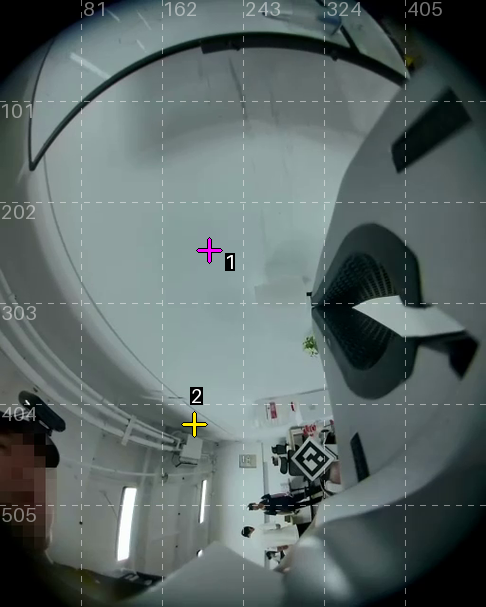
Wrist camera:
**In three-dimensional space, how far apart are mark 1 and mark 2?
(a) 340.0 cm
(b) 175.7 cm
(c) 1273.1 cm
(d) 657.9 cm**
a

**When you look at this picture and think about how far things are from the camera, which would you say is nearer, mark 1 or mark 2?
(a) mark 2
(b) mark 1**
b

